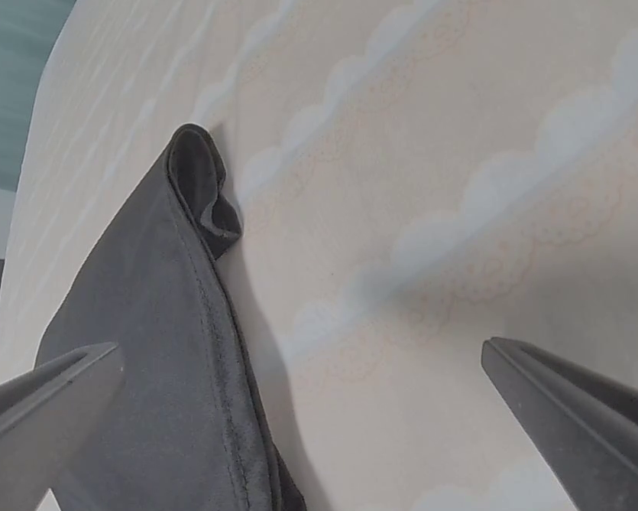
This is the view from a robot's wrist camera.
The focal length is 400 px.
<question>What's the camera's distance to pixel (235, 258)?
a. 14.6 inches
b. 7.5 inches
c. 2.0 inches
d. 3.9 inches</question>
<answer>b.</answer>
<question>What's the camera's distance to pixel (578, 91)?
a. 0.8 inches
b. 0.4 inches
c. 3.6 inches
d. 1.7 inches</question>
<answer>c.</answer>
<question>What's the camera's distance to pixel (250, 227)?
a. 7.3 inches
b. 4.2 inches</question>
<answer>a.</answer>
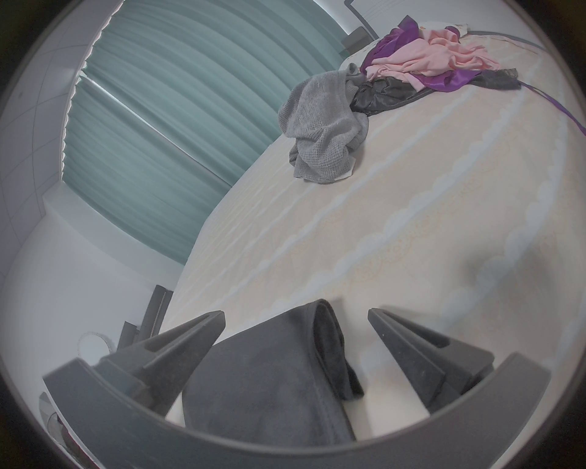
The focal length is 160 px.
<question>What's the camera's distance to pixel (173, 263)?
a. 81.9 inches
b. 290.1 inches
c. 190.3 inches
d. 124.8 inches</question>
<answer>a.</answer>
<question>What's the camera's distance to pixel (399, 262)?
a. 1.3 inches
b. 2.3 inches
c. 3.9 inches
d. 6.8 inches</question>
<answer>c.</answer>
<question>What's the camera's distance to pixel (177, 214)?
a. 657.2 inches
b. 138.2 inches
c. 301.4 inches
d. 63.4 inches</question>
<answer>d.</answer>
